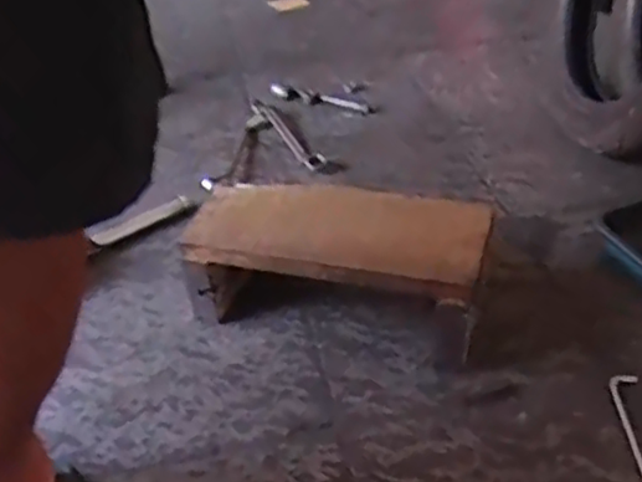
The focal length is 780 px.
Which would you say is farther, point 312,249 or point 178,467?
point 312,249

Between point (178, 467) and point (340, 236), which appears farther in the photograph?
point (340, 236)

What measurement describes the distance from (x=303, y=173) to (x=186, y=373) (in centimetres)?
40.9

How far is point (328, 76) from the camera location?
1358mm

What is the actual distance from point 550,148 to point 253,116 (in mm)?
465

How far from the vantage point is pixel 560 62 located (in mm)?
1177

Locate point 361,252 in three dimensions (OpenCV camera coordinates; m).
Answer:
(0.041, 0.012, 0.786)

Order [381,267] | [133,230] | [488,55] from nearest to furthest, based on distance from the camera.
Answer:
[381,267], [133,230], [488,55]

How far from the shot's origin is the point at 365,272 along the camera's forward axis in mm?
754

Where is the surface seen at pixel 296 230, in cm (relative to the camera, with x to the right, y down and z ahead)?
(-2.6, -1.1, 83.0)

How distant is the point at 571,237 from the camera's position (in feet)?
3.085

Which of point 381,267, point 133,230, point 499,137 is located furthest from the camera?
point 499,137

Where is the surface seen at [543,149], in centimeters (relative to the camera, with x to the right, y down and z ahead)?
(32.2, -13.2, 112.1)

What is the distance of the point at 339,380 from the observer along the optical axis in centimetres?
78.7

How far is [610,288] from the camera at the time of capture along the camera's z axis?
0.861 meters

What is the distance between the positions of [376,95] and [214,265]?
0.602 m

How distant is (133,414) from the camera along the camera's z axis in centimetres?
76.2

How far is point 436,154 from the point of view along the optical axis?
114.0 centimetres

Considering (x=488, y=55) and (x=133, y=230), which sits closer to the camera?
(x=133, y=230)

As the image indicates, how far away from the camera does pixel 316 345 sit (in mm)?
829

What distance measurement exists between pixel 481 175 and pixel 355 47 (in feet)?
1.415

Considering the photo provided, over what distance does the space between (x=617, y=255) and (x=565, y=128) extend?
0.321 metres

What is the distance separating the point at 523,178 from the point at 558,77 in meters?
0.195
